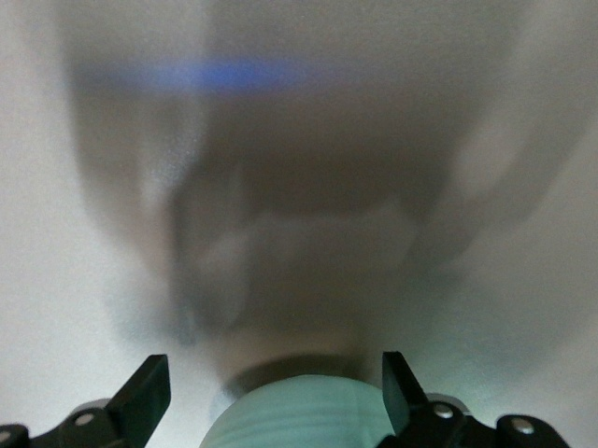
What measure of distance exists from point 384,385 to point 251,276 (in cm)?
6.8

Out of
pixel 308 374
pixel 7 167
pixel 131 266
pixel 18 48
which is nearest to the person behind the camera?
pixel 18 48

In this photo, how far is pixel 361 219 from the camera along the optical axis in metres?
0.132

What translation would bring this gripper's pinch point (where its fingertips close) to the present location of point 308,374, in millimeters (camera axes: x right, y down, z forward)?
(15, 16, 18)

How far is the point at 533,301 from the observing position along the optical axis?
0.164 meters

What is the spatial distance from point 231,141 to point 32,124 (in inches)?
2.21

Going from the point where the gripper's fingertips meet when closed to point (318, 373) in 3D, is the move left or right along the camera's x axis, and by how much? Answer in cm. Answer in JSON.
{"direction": "right", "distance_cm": 2.0}

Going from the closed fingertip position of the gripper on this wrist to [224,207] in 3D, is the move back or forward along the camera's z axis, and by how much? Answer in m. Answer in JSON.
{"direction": "back", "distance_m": 0.038}

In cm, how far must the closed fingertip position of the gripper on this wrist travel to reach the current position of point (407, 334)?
6.4

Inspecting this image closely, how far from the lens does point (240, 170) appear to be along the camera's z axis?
11.7cm

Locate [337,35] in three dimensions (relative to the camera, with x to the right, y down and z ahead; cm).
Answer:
(0.9, -4.9, 9.2)

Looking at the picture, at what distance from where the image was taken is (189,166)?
0.374 feet

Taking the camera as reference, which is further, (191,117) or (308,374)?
(308,374)

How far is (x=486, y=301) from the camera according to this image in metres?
0.162

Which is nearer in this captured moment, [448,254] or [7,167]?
[7,167]

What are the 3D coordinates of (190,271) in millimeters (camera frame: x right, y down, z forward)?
(-44, 18, 144)

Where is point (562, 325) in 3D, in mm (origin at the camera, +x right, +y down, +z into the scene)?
(128, 49, 176)

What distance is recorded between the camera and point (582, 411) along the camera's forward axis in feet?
0.747

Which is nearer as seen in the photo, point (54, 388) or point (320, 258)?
point (320, 258)

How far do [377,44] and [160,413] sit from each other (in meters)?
0.147

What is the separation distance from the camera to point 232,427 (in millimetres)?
158

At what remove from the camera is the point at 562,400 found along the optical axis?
22.1 cm

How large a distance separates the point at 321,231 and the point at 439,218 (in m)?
0.044

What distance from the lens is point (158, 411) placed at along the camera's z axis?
13.7cm

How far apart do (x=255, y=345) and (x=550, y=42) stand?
162 millimetres

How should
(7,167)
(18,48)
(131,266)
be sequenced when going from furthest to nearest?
(131,266)
(7,167)
(18,48)

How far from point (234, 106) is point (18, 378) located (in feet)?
0.623
